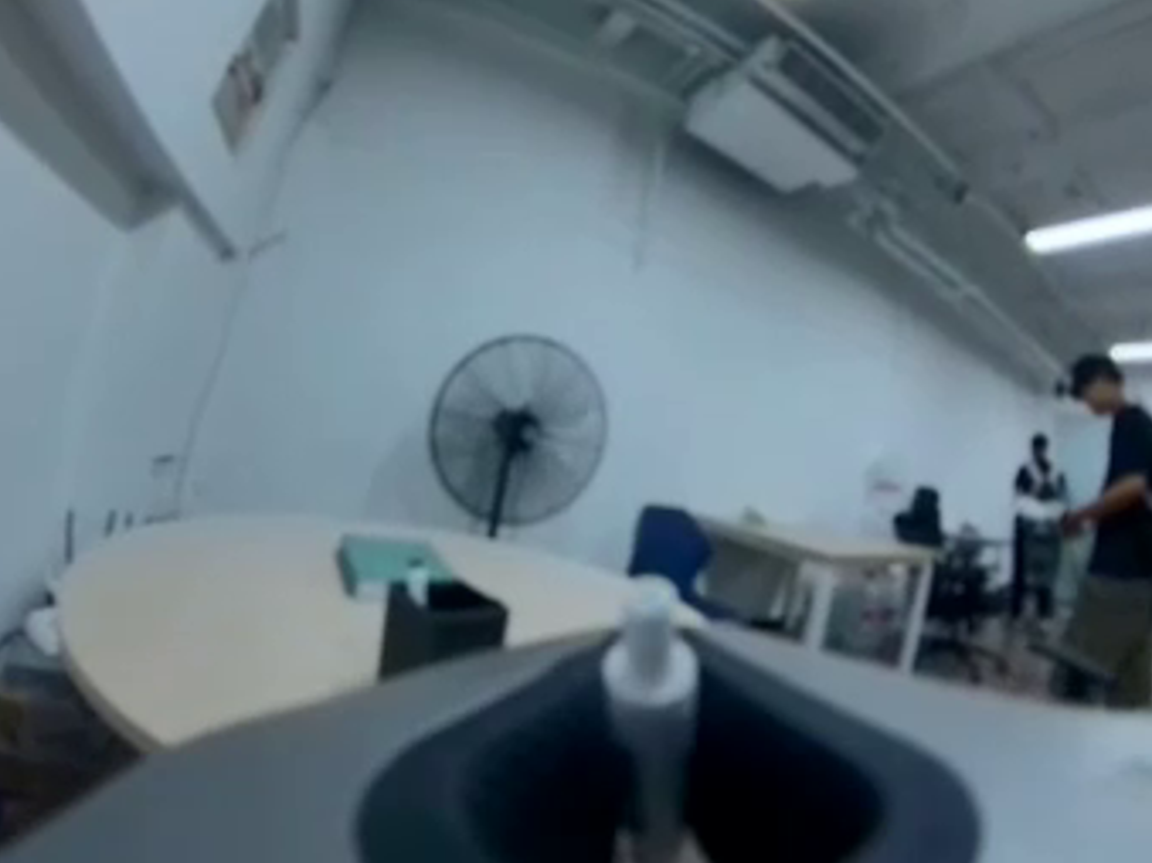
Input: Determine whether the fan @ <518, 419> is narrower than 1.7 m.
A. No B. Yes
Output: B.
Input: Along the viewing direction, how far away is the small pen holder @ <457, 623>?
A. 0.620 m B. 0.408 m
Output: B.
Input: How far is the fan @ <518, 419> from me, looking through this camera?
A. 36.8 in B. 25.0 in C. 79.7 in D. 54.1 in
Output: C.
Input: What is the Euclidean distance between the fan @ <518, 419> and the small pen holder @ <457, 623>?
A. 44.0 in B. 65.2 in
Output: B.
